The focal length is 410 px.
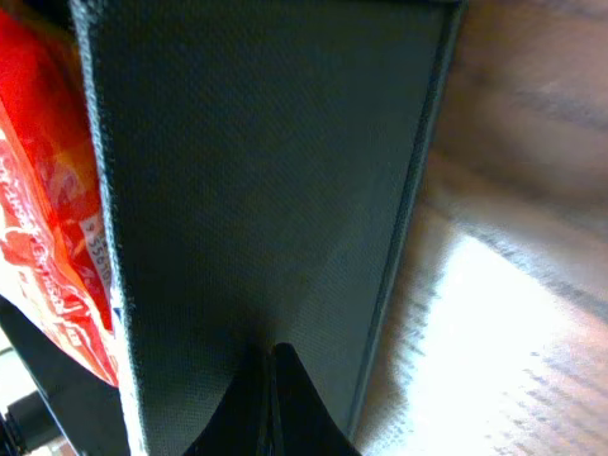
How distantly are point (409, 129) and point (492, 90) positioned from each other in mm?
18

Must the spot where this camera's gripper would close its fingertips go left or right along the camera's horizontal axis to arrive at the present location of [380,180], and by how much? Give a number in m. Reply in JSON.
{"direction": "right", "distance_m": 0.028}

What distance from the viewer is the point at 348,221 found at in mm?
97

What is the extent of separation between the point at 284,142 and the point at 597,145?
5.9 centimetres

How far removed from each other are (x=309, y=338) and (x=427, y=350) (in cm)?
4.1

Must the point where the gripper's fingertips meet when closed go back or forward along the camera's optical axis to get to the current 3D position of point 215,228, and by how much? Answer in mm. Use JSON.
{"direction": "back", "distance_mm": 25}

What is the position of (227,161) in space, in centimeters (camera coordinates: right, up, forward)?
(-1.3, 1.1, 6.6)

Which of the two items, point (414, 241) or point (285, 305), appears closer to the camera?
point (285, 305)

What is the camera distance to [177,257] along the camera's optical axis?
6.6cm

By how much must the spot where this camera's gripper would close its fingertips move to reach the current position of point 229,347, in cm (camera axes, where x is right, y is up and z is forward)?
(-0.6, 0.9, -0.9)

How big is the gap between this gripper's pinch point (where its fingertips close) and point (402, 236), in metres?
0.052

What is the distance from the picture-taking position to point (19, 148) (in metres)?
0.087

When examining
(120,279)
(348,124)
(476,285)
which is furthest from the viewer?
(476,285)

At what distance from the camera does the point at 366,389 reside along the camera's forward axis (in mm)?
149

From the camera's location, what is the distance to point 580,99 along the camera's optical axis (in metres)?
0.081

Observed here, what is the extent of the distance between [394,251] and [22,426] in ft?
1.710

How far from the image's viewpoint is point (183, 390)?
0.081 m

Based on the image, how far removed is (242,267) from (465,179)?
0.058 metres

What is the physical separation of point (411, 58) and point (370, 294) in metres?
0.064

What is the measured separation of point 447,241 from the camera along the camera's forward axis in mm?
109

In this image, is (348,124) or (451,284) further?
(451,284)

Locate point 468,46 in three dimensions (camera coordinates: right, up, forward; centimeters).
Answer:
(3.4, 3.8, 9.0)

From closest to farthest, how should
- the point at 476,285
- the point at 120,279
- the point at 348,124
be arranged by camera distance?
1. the point at 120,279
2. the point at 348,124
3. the point at 476,285

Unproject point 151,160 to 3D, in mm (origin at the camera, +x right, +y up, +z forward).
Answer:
(-22, 10, 56)

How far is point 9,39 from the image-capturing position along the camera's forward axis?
83 mm

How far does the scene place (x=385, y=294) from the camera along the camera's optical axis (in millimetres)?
125
